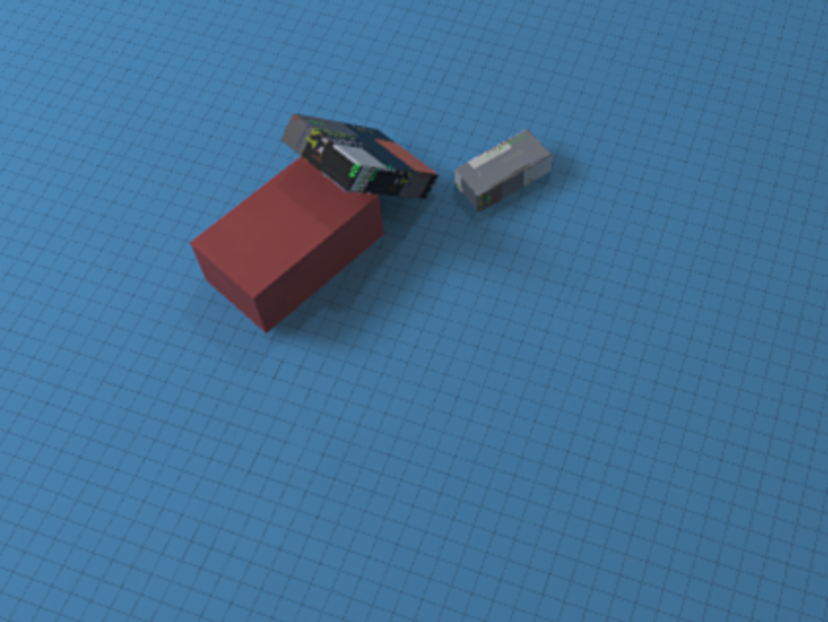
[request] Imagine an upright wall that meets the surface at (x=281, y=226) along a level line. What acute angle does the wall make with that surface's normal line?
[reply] 0°
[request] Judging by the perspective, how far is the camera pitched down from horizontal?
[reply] 58°
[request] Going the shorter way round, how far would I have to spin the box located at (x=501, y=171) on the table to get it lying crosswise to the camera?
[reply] 33°
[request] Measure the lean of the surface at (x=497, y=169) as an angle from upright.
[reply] 89°
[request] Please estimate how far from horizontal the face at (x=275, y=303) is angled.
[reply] 90°
